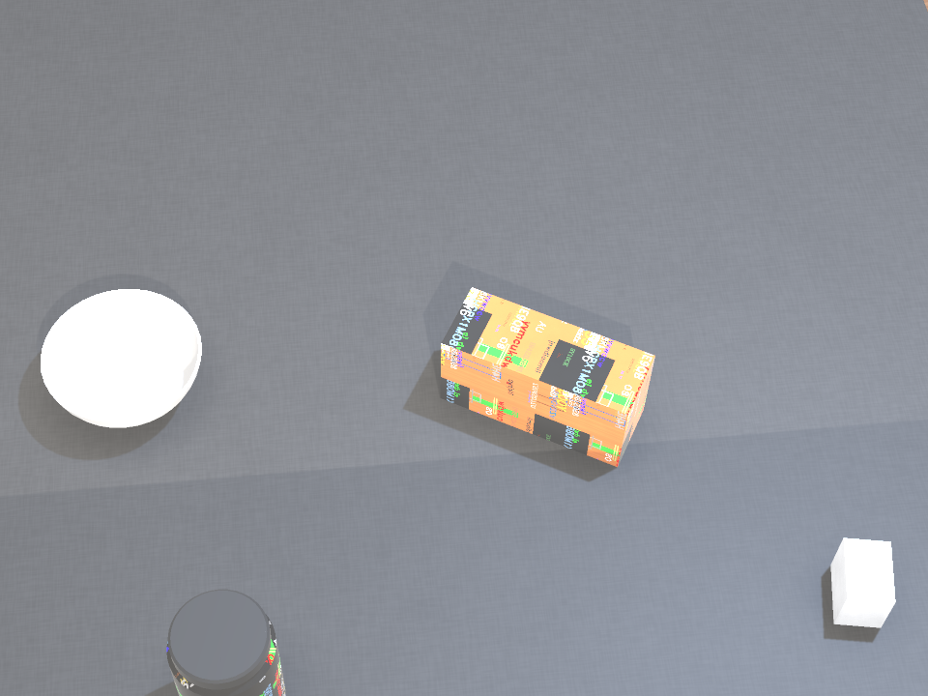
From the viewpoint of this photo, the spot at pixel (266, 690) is 1.2 m away.
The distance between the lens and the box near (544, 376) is 1.3 m.
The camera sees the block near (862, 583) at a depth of 1.3 m.
